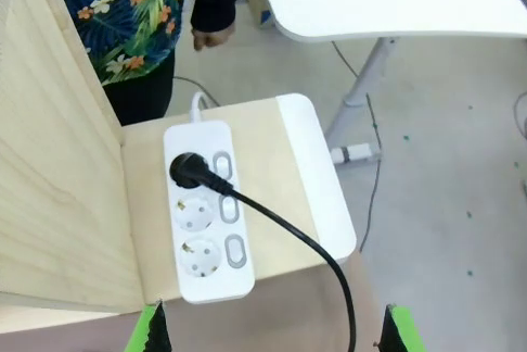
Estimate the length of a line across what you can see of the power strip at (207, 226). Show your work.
True span: about 17.7 cm
Edge pixels: (191, 121), (219, 300)
Apparent span = sqrt((219 - 191)^2 + (300 - 121)^2) = 181 px
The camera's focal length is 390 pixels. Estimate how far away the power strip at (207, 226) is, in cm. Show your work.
Depth = focal length * true span / apparent span = 390 * 17.7 / 181 = 38.1 cm
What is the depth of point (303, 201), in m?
0.417
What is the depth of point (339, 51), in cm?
166.5
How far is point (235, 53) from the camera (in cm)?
160.1
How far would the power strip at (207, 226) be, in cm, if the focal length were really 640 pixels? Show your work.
Depth = focal length * true span / apparent span = 640 * 17.7 / 181 = 62.6 cm
